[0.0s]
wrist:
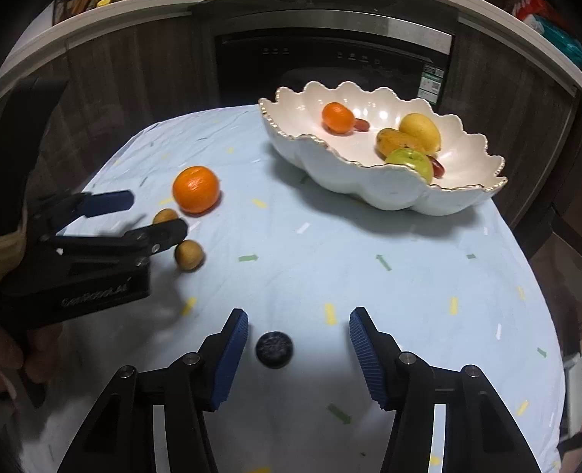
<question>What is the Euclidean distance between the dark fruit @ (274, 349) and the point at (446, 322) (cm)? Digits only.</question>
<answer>11.8</answer>
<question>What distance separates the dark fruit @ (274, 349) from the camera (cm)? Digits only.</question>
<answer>11.6</answer>
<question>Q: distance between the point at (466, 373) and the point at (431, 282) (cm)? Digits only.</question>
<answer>10.7</answer>
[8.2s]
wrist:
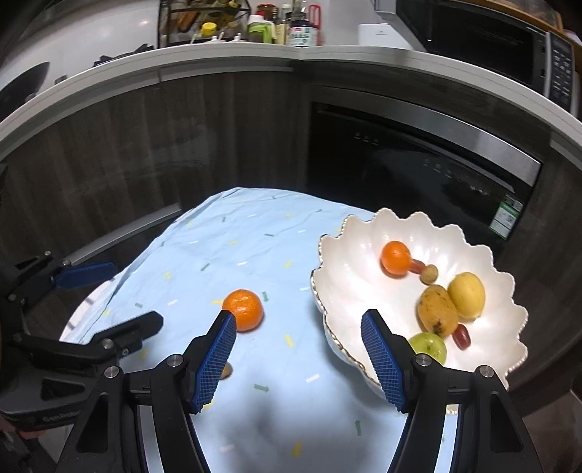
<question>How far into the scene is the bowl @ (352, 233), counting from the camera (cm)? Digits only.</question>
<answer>30.1</answer>
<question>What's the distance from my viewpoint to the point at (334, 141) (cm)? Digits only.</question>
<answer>59.2</answer>
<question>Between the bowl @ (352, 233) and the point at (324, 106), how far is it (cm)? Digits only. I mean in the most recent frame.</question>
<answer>43.5</answer>
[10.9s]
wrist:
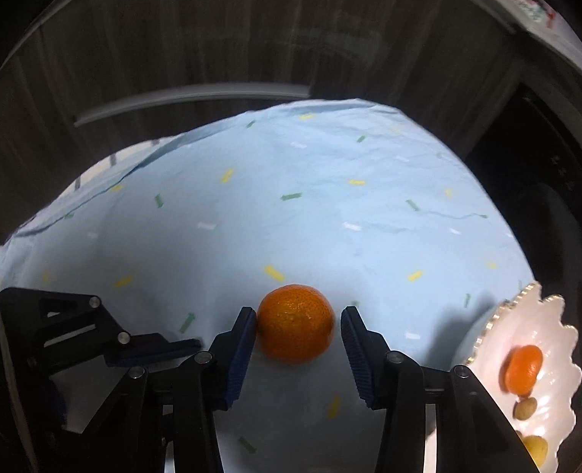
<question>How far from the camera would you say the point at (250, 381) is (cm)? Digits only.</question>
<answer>12.2</answer>
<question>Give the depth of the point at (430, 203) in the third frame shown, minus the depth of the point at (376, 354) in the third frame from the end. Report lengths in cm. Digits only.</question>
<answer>12.4</answer>
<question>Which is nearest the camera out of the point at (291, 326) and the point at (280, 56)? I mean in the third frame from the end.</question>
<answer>point at (291, 326)</answer>
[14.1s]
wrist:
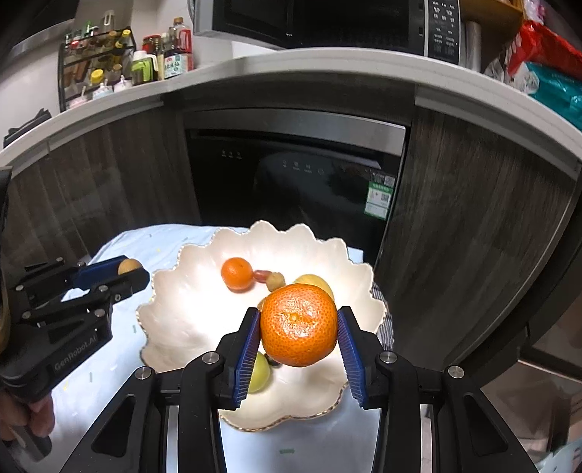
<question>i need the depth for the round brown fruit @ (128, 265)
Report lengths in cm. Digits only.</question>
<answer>14.9</answer>
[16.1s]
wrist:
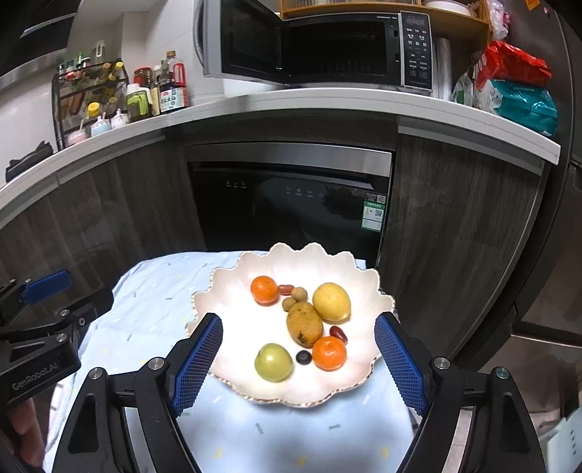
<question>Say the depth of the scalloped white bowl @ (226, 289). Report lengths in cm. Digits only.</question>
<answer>36.9</answer>
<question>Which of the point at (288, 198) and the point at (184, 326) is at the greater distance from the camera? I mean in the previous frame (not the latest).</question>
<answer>point at (288, 198)</answer>
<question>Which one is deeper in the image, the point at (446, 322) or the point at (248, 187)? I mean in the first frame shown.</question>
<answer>point at (248, 187)</answer>
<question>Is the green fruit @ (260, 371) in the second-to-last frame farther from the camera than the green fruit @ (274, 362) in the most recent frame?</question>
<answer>no</answer>
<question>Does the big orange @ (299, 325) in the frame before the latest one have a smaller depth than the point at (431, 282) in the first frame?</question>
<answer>yes</answer>
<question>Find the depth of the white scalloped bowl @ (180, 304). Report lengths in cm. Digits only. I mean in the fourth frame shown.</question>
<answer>28.0</answer>
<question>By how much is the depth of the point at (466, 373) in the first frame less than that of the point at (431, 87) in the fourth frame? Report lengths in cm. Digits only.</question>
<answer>18.6</answer>
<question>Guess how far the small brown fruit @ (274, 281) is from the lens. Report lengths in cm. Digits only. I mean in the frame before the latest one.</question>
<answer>31.4</answer>
